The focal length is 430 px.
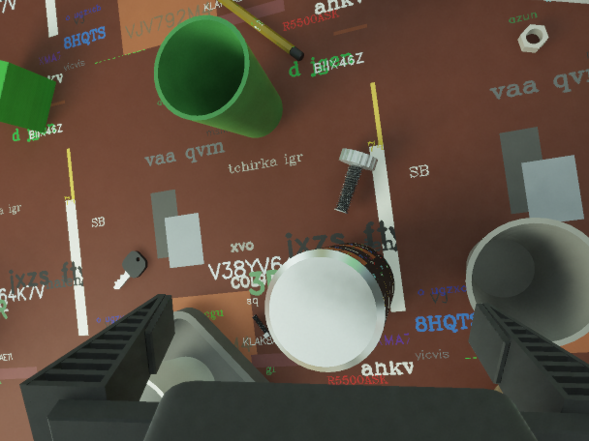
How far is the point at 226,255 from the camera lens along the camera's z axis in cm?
37.2

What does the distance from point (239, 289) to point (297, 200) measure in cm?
9.2

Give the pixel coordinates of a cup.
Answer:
[541,277]

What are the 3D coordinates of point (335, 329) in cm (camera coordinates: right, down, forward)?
(2.1, 5.7, 22.2)

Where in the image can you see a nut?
[536,31]

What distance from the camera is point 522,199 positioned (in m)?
0.310

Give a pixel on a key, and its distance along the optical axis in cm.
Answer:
(132, 268), 39.3 cm

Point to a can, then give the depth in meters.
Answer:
(329, 306), 0.223 meters

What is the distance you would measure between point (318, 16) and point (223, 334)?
0.281 metres

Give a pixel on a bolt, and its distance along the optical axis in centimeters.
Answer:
(354, 171), 32.5 centimeters

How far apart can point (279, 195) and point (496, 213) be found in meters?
0.169

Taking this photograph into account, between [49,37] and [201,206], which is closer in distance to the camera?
[201,206]

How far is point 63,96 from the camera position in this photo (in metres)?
0.422

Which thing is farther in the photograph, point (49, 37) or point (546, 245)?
point (49, 37)

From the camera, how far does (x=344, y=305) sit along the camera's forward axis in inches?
8.69

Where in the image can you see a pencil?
(260, 26)

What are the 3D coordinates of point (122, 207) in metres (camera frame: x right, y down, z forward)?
(-0.162, -0.012, 0.401)

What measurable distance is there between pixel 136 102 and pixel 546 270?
36.7cm

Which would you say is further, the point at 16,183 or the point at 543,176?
the point at 16,183

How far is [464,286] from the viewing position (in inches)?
12.56

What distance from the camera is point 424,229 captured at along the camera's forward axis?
0.328 m

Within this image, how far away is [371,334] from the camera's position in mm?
217

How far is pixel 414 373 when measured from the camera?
1.074 feet
